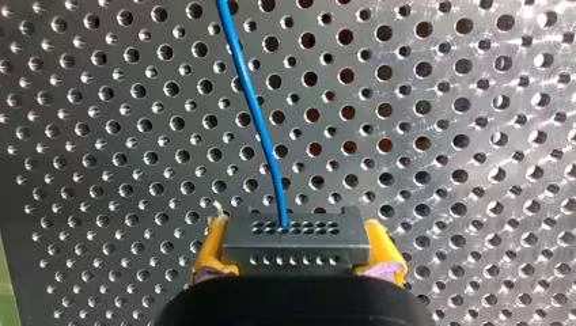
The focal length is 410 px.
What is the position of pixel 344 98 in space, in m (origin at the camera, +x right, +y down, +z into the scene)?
(0.030, -0.042, 0.227)

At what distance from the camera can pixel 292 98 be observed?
0.770 feet

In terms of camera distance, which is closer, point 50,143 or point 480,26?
point 480,26

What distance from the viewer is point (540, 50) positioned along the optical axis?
0.687 ft

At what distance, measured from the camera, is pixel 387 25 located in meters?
0.214

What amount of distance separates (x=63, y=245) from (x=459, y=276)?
0.258m

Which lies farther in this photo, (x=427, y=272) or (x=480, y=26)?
(x=427, y=272)

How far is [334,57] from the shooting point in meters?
0.222

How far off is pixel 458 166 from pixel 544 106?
52mm

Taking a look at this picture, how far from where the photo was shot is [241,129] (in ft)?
0.783

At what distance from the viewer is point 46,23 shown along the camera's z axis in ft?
0.767

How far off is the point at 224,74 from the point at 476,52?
0.134 meters

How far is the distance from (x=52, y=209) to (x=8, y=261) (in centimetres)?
5.7

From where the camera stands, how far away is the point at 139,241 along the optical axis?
268mm

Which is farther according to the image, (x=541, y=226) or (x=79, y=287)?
(x=79, y=287)

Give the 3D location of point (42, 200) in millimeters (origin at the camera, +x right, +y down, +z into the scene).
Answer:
(-161, 17, 268)

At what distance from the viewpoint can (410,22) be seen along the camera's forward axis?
0.212 m
